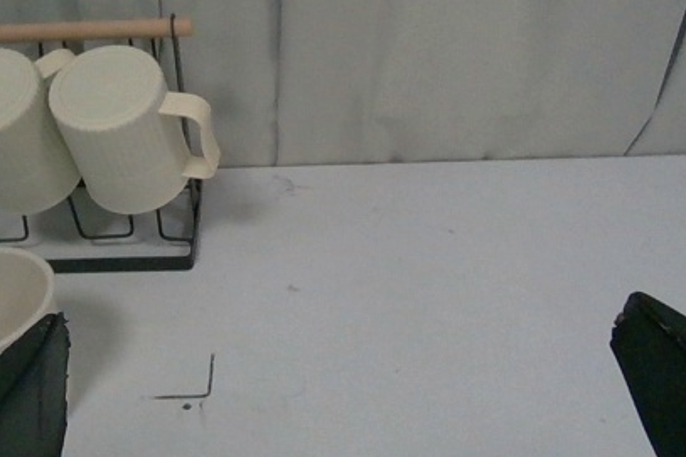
Sideways adjustment for the small white mug at (x=115, y=108)?
(a) 101 mm right
(b) 101 mm left
(b) 101 mm left
how far do I still have to push forward to be even with the small white mug at (x=115, y=108)
(a) 439 mm
(b) 309 mm
(c) 622 mm
(b) 309 mm
